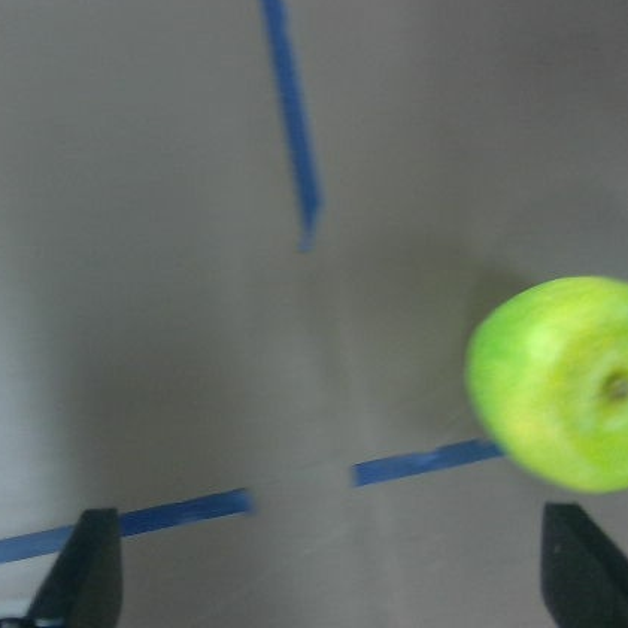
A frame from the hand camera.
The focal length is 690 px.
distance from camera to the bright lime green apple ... 24 cm
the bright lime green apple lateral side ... right
